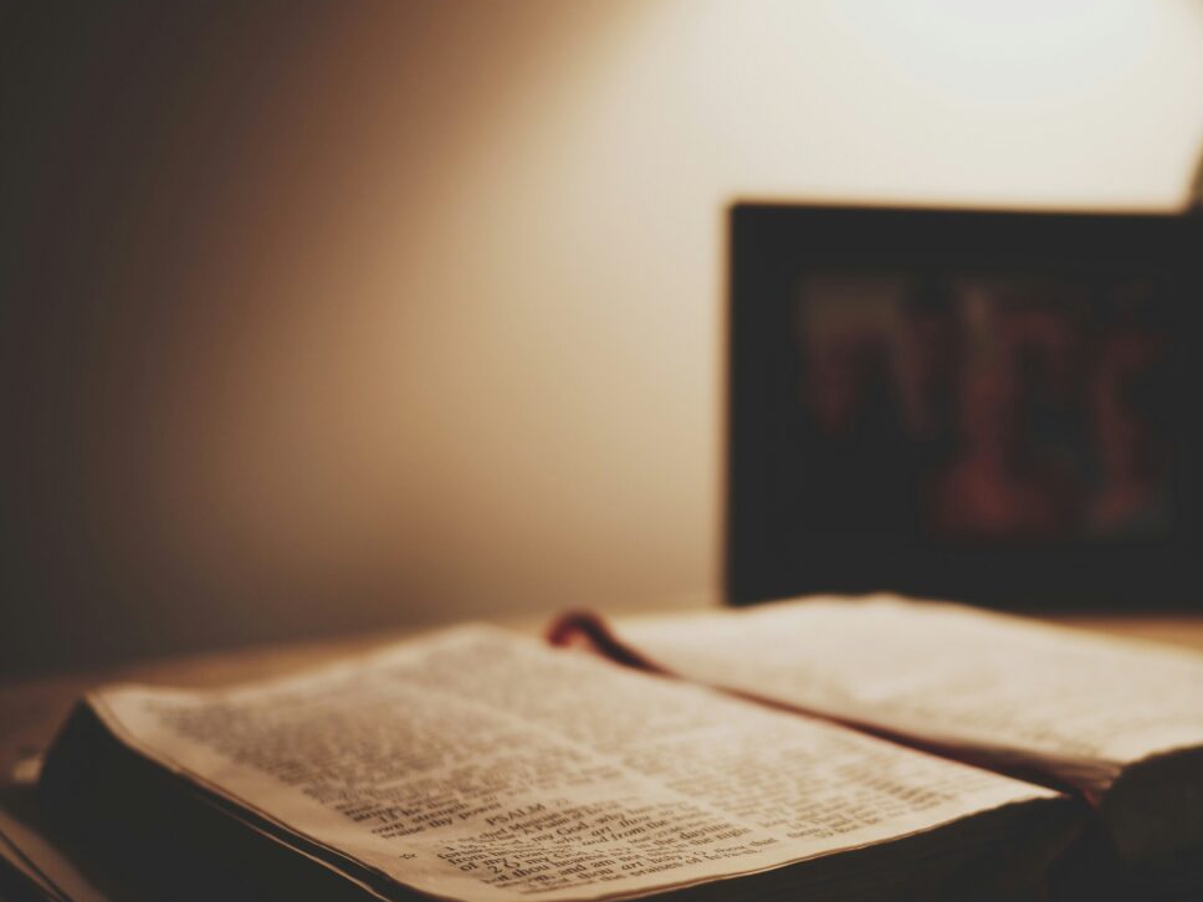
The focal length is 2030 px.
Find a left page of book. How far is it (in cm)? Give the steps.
Location: (543, 775)
Endpoints: (103, 723), (1035, 798)
Apparent size = sqrt((1035 - 103)**2 + (798 - 723)**2) = 935 px
Actual size ~ 20.2 cm
Depth = focal length * actual size / apparent size = 2030 * 20.2 / 935 = 43.9 cm
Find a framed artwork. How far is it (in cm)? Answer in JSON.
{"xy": [986, 408], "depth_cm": 74.9}
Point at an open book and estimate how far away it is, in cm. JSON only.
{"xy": [1088, 723], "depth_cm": 46.9}
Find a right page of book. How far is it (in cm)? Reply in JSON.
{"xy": [1002, 680], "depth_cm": 52.2}
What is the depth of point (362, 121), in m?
0.678
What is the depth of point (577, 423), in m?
0.734
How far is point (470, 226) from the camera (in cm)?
70.4
